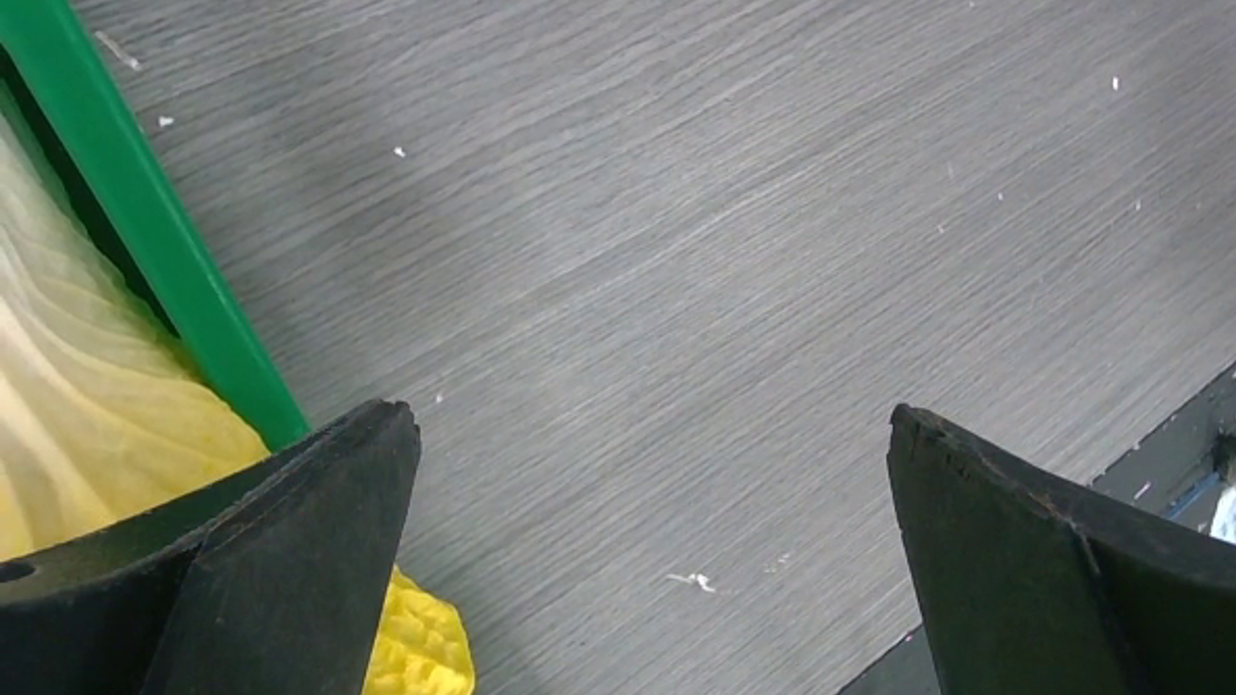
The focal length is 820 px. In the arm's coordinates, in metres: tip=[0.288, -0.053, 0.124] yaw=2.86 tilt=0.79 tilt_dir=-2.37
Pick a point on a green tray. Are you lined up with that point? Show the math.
Green tray: at (57, 86)
Spot straight below the gripper: (487, 310)
Gap right in the picture ≈ -0.090 m
Gap up in the picture ≈ 0.059 m
Picture right, in the arm's axes = (cos(yaw), sin(yaw)) = (cos(2.86), sin(2.86)) = (-0.961, 0.278)
Picture up, in the arm's axes = (-sin(yaw), cos(yaw)) = (-0.278, -0.961)
Move = gap right * picture right + gap up * picture up = -0.090 * (-0.961, 0.278) + 0.059 * (-0.278, -0.961) = (0.070, -0.082) m
New position = tip + move = (0.288, -0.053) + (0.070, -0.082) = (0.358, -0.135) m
Length of the move = sqrt(0.070^2 + (-0.082)^2) = 0.108 m
Lined up (within 0.02 m)? 0.108 >= 0.02, so no
